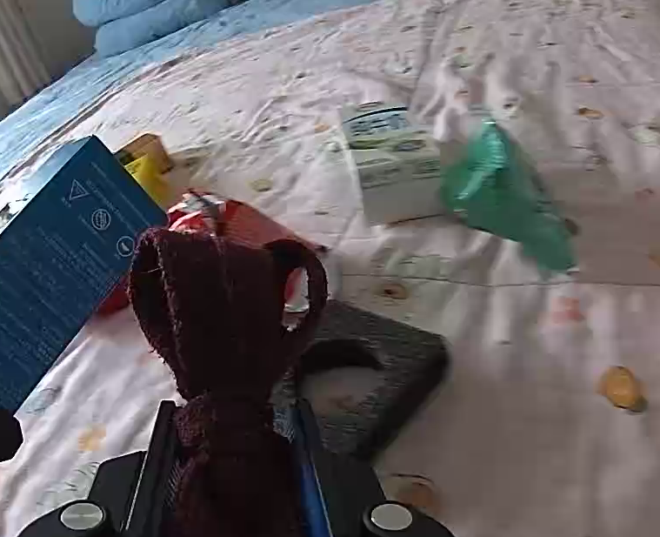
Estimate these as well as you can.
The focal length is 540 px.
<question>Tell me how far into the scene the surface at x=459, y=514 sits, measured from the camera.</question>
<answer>16.2 cm</answer>
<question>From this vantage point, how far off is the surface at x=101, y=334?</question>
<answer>31.1 cm</answer>
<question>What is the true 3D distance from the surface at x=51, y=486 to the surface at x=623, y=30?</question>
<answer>62.7 cm</answer>
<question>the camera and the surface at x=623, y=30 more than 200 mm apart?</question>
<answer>Yes</answer>
